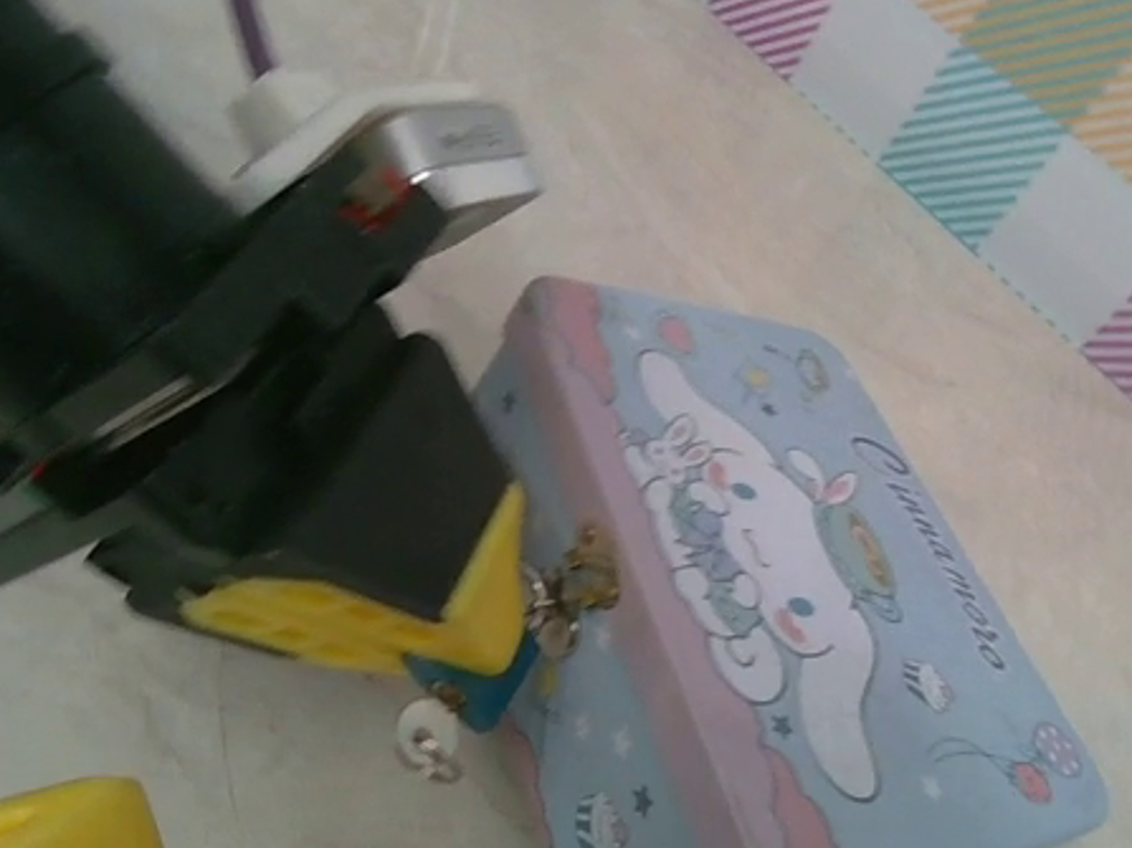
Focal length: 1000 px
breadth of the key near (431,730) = 1.3 centimetres
